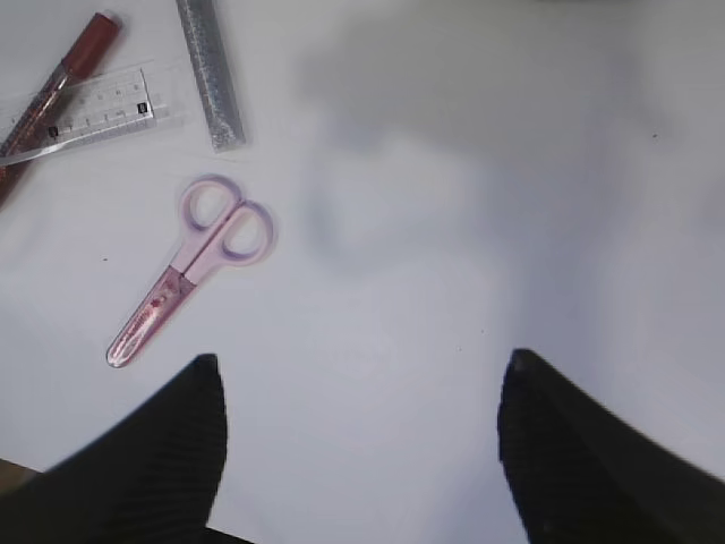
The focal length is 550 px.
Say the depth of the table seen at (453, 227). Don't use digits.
Twenty-nine centimetres
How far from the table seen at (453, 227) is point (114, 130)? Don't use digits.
Eighteen centimetres
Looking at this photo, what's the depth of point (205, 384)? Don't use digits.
Ten centimetres
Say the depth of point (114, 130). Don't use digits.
Twenty-nine centimetres
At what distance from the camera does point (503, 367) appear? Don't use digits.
Thirty centimetres
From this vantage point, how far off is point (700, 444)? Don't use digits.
Twenty-nine centimetres
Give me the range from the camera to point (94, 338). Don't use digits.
Thirty-two centimetres
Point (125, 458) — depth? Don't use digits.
Eight centimetres
